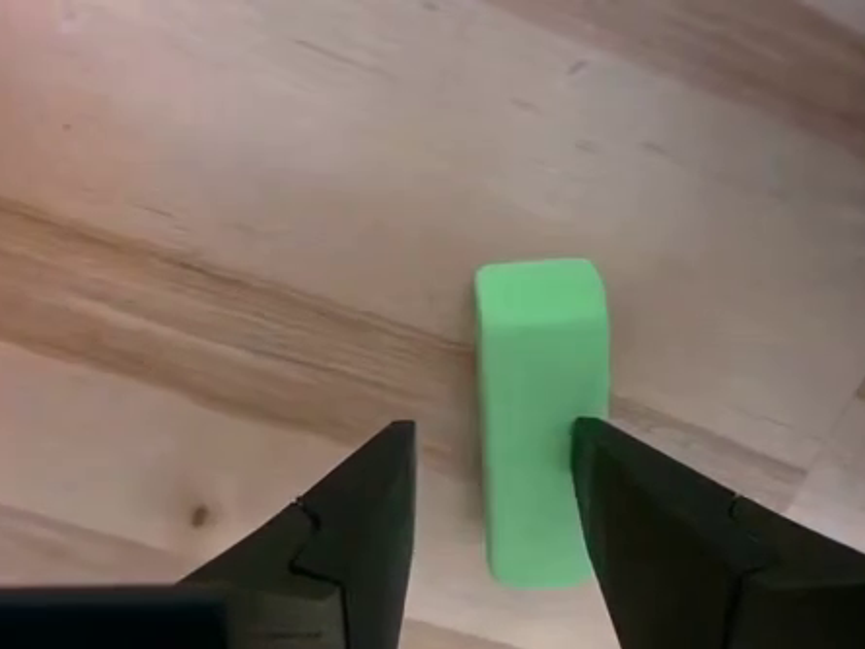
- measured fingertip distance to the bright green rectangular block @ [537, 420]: 0.8 cm.
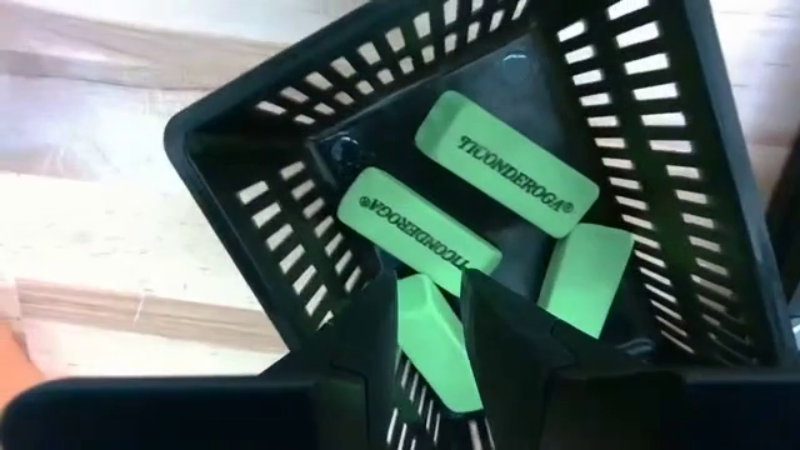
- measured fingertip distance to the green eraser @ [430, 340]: 4.0 cm.
